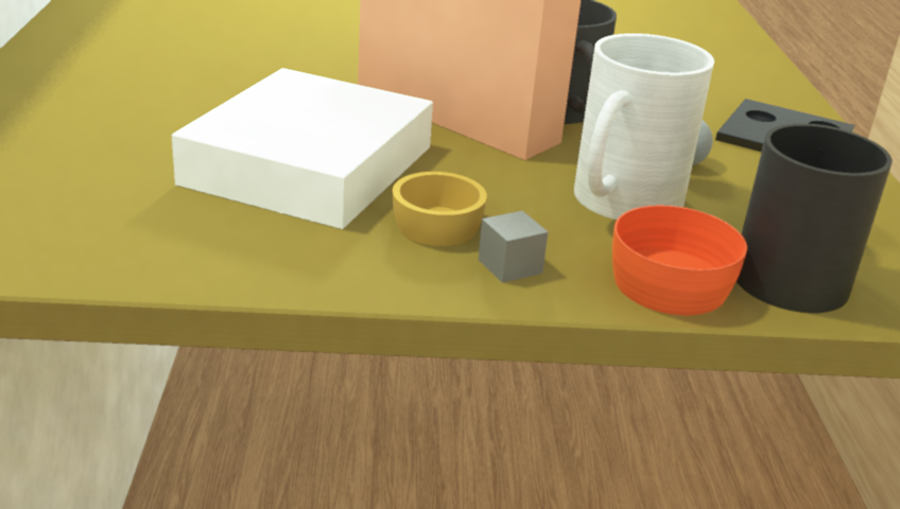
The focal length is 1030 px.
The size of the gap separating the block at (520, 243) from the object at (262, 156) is 0.094 m.
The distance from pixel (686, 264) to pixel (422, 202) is 0.183 m.
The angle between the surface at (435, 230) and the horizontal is 80 deg.
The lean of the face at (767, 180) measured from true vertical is 0 deg.
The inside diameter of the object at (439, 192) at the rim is 0.054 m.
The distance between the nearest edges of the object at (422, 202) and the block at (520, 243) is 0.018 m.
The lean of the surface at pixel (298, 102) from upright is 90 deg.
